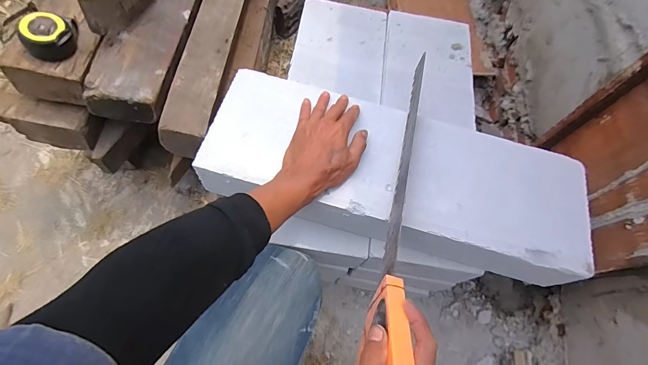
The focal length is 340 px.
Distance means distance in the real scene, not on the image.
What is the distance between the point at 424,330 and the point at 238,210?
8.41 inches

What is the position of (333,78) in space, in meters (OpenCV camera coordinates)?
(0.019, -0.209, 0.684)

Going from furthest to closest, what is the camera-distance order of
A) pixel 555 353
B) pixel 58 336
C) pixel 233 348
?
pixel 555 353 > pixel 233 348 > pixel 58 336

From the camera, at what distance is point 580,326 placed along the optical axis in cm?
65.2

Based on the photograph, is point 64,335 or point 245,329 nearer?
point 64,335

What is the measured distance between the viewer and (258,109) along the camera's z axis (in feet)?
1.753

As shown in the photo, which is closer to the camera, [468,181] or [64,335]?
[64,335]

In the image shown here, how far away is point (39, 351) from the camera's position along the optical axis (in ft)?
0.593

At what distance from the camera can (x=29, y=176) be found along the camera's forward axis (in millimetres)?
856

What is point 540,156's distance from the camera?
54.3cm

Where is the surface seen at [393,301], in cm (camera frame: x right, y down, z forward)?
(7.2, 12.3, 35.8)

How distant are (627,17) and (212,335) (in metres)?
0.827

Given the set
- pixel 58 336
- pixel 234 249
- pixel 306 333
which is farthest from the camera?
pixel 306 333

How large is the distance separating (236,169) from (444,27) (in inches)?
22.34

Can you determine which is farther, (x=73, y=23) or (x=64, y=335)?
(x=73, y=23)

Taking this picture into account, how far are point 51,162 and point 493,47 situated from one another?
4.203ft

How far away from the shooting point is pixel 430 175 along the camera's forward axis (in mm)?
513

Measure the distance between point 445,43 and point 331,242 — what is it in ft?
1.654

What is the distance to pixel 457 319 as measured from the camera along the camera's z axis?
787mm

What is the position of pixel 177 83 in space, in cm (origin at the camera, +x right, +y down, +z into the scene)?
(-24.8, -16.7, 57.5)

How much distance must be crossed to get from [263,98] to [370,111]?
0.173 meters

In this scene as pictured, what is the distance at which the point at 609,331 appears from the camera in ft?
1.884

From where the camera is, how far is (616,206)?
1.817 feet
